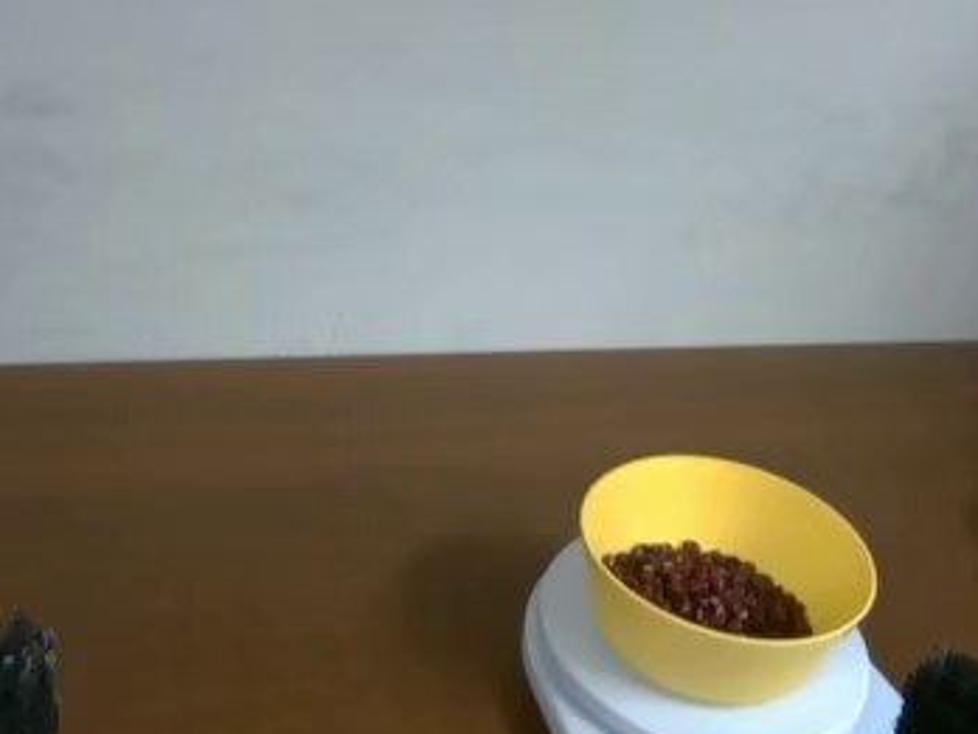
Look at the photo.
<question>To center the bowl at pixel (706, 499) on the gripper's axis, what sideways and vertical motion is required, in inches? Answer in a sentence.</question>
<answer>In the tool frame, pointing the fingers straight at the bowl at pixel (706, 499) calls for a shift of 3.9 inches to the right and 6.6 inches down.</answer>
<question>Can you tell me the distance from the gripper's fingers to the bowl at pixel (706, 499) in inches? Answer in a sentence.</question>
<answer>The bowl at pixel (706, 499) lies roughly 13.6 inches from the fingertips.</answer>
